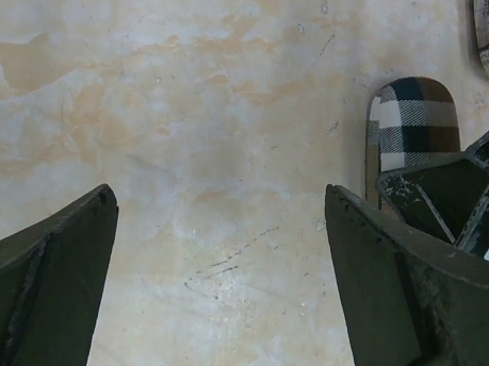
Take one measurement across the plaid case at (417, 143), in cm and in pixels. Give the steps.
Real size ~ 5.8 cm
Edges: (368, 143), (459, 143)
Size in the image = 459 - 368 = 91 px
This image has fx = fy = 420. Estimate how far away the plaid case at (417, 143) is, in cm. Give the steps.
Depth = focal length * real size / size in the image = 420 * 5.8 / 91 = 26.8 cm
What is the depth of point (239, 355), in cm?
25.3
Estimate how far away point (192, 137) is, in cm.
24.7
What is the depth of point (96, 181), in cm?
22.7
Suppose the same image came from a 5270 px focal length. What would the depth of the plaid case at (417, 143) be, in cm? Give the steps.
Depth = focal length * real size / size in the image = 5270 * 5.8 / 91 = 335.9 cm
